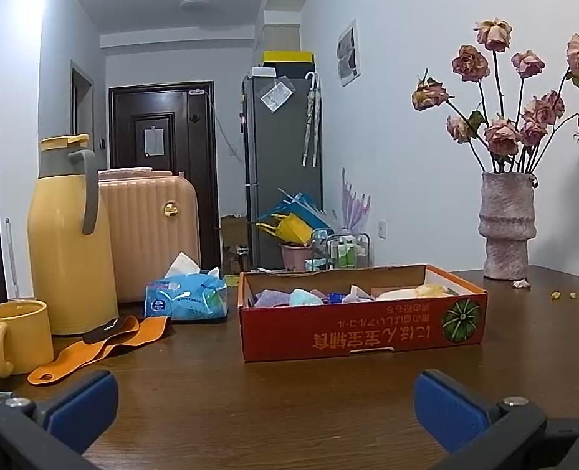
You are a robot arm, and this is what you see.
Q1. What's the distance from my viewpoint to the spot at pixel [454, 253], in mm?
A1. It's roughly 1635 millimetres from the lens.

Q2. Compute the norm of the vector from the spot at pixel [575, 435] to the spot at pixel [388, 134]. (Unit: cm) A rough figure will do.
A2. The distance is about 221 centimetres.

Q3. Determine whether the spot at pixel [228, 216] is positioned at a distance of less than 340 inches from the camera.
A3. Yes.

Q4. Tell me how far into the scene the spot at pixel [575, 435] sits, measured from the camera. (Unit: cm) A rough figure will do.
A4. Around 8 centimetres.

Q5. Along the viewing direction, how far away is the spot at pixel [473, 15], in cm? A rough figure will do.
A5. That's 133 centimetres.

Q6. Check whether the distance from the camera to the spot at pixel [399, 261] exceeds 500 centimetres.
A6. No.

